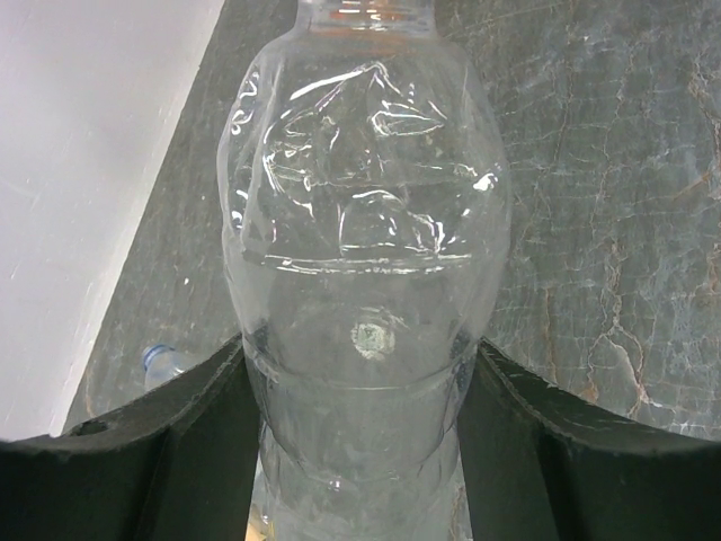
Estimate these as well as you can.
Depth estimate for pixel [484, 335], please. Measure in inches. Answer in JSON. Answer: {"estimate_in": 12.3}
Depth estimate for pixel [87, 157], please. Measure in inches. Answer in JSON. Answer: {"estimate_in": 23.7}
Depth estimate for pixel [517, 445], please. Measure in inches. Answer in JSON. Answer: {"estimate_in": 3.3}
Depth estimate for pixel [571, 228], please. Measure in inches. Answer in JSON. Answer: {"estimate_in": 11.7}
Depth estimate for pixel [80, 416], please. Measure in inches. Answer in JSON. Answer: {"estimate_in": 23.0}
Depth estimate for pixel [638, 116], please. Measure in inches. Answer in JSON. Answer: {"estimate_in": 11.5}
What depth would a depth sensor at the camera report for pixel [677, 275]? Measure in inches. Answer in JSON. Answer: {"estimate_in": 10.1}
